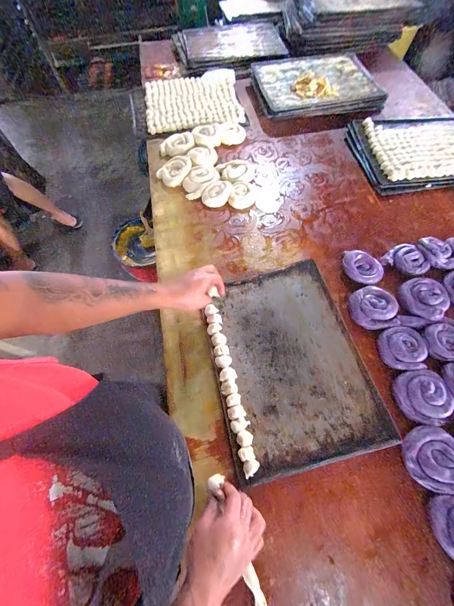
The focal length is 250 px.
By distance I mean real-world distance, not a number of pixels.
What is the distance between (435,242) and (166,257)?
2.487ft

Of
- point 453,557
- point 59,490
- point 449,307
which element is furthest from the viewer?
point 449,307

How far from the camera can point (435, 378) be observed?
54.0 centimetres

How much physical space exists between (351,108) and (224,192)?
64.9 centimetres

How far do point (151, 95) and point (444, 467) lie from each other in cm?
147.8

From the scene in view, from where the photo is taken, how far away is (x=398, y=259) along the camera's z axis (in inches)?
26.50

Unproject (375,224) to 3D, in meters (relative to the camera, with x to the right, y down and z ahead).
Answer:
(0.449, -0.237, 0.753)

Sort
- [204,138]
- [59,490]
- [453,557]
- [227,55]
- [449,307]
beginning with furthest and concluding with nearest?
[227,55] → [204,138] → [449,307] → [453,557] → [59,490]

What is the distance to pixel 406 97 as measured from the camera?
3.397 ft

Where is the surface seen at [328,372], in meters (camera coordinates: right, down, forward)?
(0.219, 0.151, 0.540)

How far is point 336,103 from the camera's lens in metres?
0.961

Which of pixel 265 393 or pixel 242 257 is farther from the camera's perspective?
pixel 242 257

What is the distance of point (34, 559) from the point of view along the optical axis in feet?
0.518

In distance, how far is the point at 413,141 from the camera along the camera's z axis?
2.874 ft

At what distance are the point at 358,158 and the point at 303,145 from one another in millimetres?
201

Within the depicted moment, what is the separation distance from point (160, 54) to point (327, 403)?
1.736 metres

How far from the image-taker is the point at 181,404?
0.564 meters

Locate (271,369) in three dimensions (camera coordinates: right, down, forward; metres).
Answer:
(0.100, 0.148, 0.558)

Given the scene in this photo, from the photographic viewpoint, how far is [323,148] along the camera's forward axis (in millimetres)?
914

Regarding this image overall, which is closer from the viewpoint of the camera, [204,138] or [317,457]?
[317,457]

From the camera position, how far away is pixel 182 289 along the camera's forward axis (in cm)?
51.1

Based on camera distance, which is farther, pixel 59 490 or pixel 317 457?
pixel 317 457

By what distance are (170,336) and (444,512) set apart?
0.626 m
